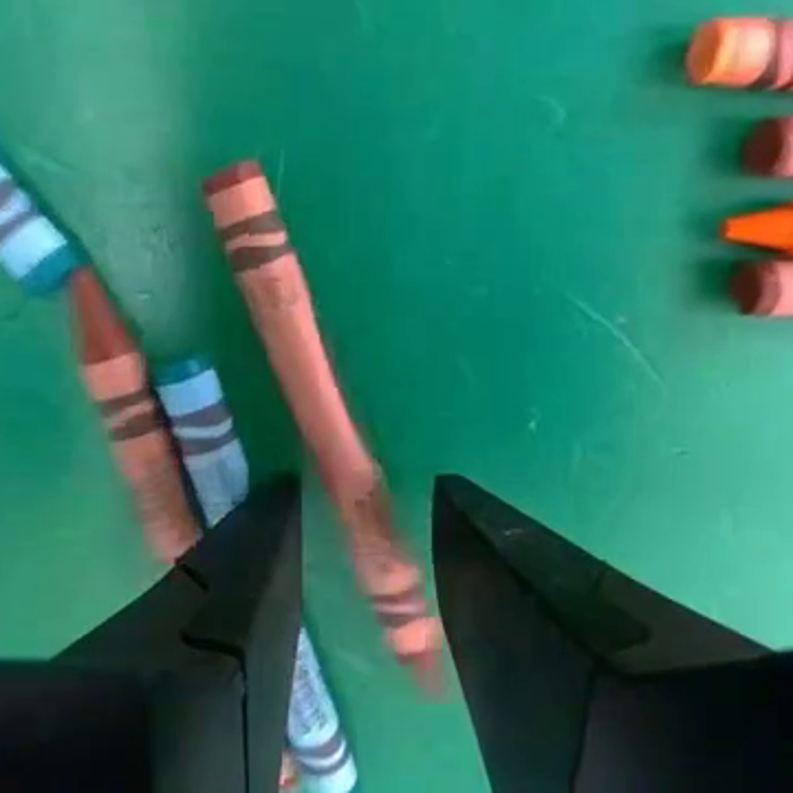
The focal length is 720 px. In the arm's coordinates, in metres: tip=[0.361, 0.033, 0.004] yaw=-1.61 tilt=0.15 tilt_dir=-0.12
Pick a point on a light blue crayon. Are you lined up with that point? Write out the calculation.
Light blue crayon: at (203, 432)
Where the gripper would land: (380, 504)
Offset right in the image ≈ -0.026 m
Offset up in the image ≈ 0.013 m
Image right, in the arm's axes = (cos(yaw), sin(yaw)) = (cos(-1.61), sin(-1.61)) = (-0.039, -0.999)
Image up, in the arm's axes = (-sin(yaw), cos(yaw)) = (0.999, -0.039)
Move = offset right × image right + offset up × image up = -0.026 × (-0.039, -0.999) + 0.013 × (0.999, -0.039) = (0.014, 0.025) m
Target = tip + move = (0.361, 0.033) + (0.014, 0.025) = (0.375, 0.058) m
Length of the move = √(0.014² + 0.025²) = 0.029 m
Lined up (within 0.02 m)? 0.029 ≥ 0.02, so no
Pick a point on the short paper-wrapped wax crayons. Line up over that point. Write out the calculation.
Short paper-wrapped wax crayons: at (318, 419)
Where the gripper would land: (380, 504)
Offset right in the image ≈ -0.010 m
Offset up in the image ≈ 0.015 m
Image right, in the arm's axes = (cos(yaw), sin(yaw)) = (cos(-1.61), sin(-1.61)) = (-0.039, -0.999)
Image up, in the arm's axes = (-sin(yaw), cos(yaw)) = (0.999, -0.039)
Move = offset right × image right + offset up × image up = -0.010 × (-0.039, -0.999) + 0.015 × (0.999, -0.039) = (0.015, 0.009) m
Target = tip + move = (0.361, 0.033) + (0.015, 0.009) = (0.376, 0.042) m
Length of the move = √(0.015² + 0.009²) = 0.017 m
Lined up to begin with (within 0.02 m)? 0.017 < 0.02, so yes
